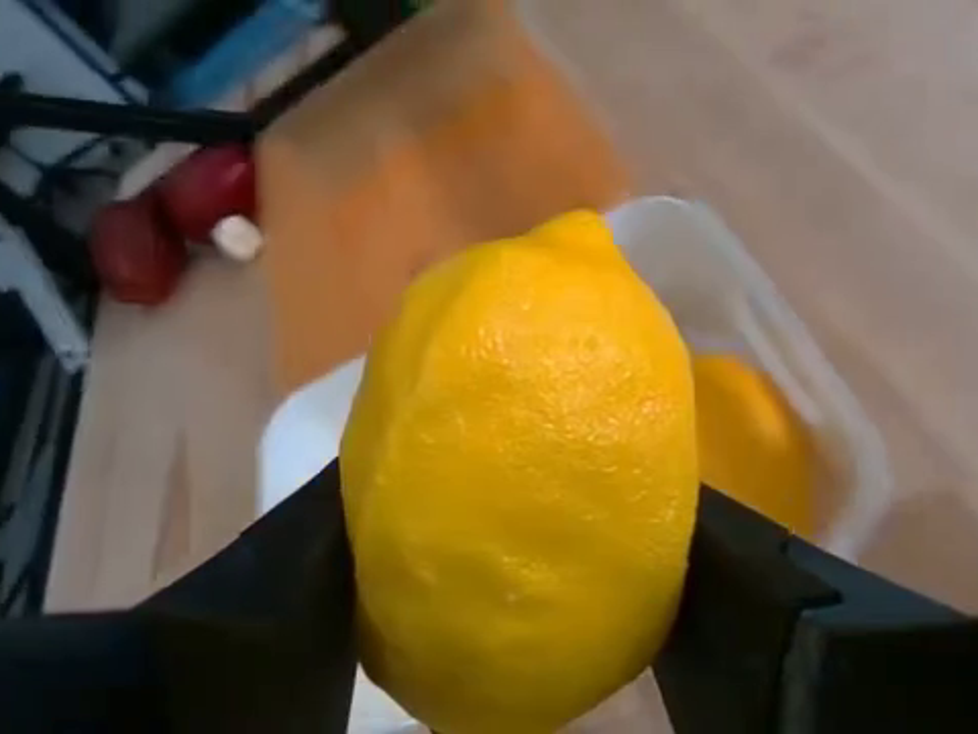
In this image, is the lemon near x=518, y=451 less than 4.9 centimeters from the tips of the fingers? yes
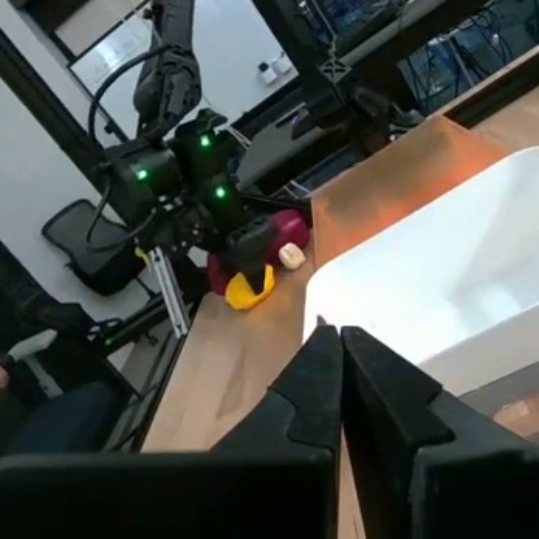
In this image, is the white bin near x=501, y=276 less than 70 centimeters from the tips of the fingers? yes
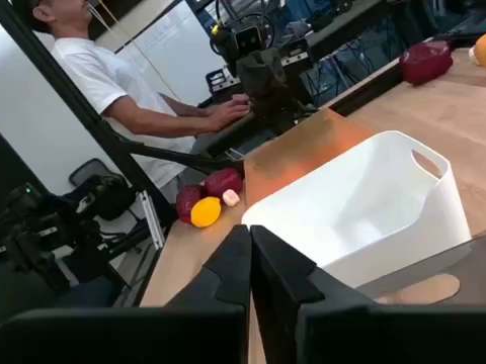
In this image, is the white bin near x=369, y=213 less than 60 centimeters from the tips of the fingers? yes
